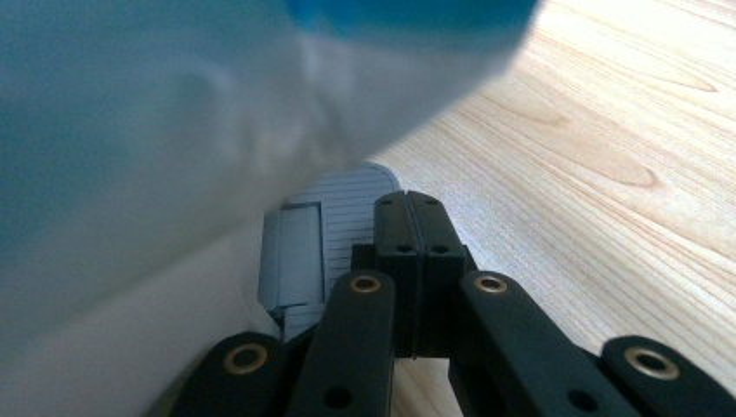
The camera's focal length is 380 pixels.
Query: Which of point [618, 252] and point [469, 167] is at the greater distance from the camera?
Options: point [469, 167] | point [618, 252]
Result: point [469, 167]
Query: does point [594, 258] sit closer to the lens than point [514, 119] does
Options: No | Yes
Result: Yes
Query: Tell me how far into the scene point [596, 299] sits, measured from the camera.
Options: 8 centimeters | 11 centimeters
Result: 11 centimeters
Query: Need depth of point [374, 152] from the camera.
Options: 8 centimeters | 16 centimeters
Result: 16 centimeters
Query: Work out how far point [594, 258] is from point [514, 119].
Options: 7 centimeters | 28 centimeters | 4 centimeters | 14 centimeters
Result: 7 centimeters
